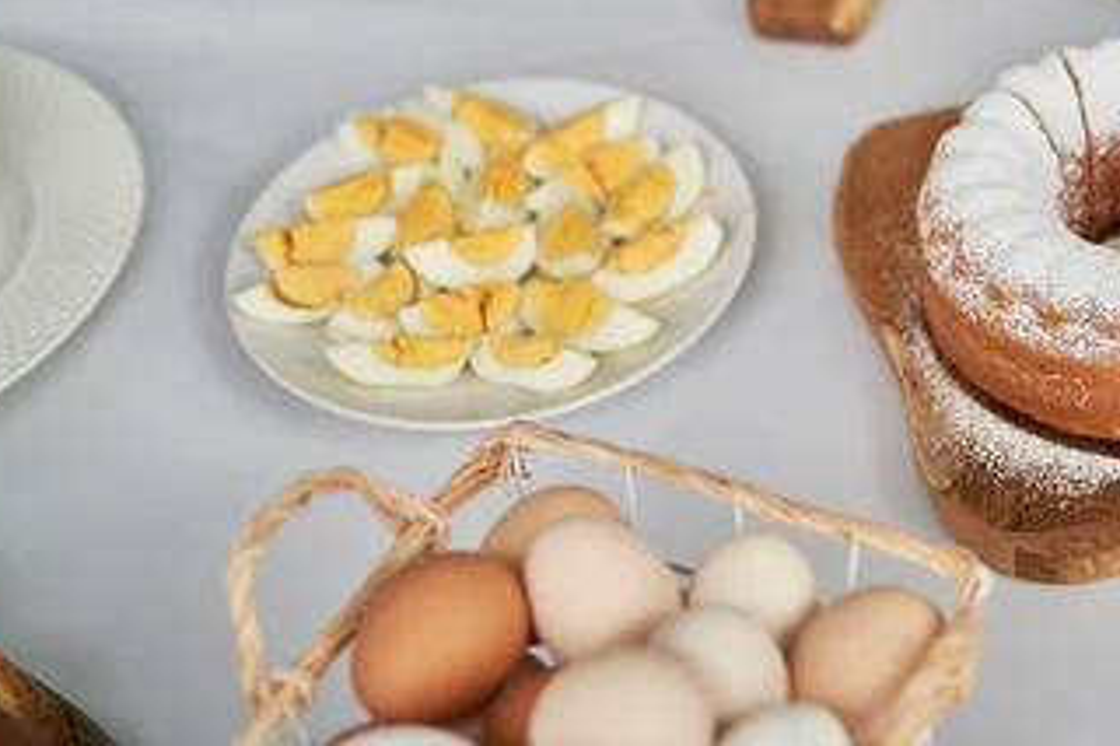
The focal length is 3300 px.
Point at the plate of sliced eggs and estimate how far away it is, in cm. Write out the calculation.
Position in the image: (488, 257)
Edge pixels: (229, 306), (754, 208)
Span in pixels = √((754 - 229)² + (306 - 208)²) = 534 px
Physical span ≈ 21.8 cm
Depth = focal length · physical span / span in pixels = 3300 · 21.8 / 534 = 134.7 cm
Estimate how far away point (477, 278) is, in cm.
133.8
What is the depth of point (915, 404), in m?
1.29
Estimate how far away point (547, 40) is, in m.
1.50
